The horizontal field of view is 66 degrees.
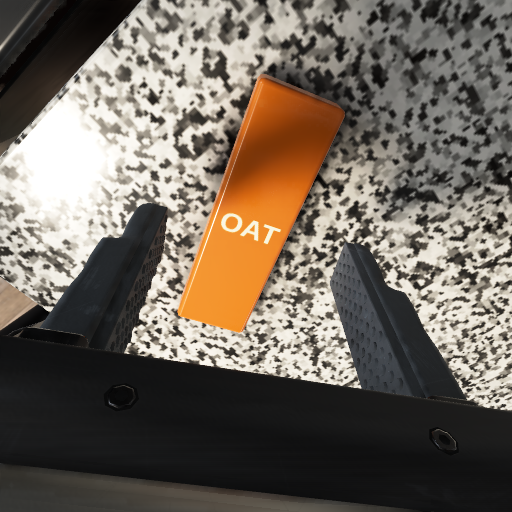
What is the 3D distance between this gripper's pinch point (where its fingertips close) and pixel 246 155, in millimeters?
37

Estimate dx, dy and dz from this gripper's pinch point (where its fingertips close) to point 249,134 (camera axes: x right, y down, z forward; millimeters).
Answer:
(-2, -44, 2)

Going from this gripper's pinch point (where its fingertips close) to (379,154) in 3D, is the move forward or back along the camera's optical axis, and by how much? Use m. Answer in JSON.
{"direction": "forward", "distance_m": 0.023}

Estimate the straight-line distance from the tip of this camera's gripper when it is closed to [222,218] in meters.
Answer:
0.028

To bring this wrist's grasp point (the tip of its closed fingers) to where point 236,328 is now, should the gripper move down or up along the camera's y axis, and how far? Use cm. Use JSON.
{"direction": "down", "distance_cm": 4.1}

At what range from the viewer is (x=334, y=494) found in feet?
0.169

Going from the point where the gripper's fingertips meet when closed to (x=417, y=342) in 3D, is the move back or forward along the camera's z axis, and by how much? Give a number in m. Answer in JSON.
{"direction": "back", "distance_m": 0.048}

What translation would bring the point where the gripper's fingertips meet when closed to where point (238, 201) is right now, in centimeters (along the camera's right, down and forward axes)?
(-0.6, -2.0, 1.6)

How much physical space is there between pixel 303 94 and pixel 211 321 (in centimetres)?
11.6

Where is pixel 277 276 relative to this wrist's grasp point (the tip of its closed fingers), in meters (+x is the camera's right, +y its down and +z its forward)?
(0.012, 0.014, 0.055)

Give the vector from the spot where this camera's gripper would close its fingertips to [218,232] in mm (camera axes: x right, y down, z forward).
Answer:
(-16, -7, 24)

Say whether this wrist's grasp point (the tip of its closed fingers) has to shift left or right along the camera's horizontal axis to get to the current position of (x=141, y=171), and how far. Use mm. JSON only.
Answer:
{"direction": "left", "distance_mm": 51}

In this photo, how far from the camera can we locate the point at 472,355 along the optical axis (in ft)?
0.783

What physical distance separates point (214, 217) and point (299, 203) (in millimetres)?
37

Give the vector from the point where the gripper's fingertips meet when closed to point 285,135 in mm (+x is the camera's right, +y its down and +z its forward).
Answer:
(13, -44, 2)

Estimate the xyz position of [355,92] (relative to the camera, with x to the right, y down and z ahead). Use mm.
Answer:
(41, -67, 162)

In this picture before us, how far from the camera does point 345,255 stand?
14.8 cm

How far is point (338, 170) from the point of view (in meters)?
0.179

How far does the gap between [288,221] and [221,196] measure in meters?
0.031

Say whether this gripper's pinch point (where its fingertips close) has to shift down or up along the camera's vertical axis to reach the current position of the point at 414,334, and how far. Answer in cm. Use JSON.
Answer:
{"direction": "down", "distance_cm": 2.5}
